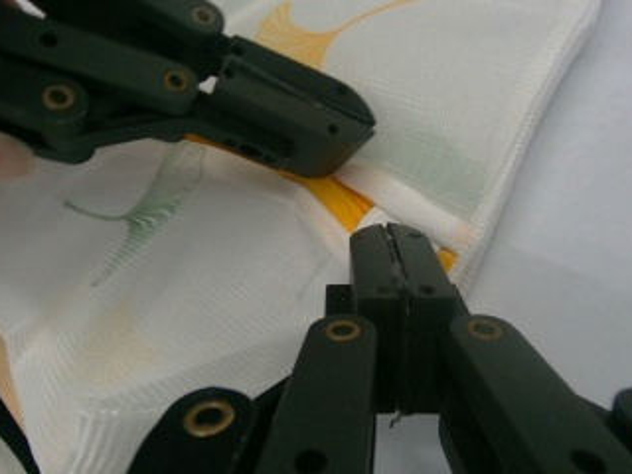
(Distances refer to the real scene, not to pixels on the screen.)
the point at [555, 198] / the point at [287, 87] distance:
2.7 inches
the point at [208, 178] / the point at [10, 89] distance:
2.6 inches
the point at [417, 28] / the point at [429, 56] distance:
0.5 inches
camera-to-point at [301, 97] distance:
4.0 inches
how much farther the point at [417, 28] is than the point at [555, 198]:
1.4 inches
the point at [208, 178] or the point at [10, 89] in front:
the point at [10, 89]
farthest of the point at [287, 87] and the point at [429, 56]:
the point at [429, 56]
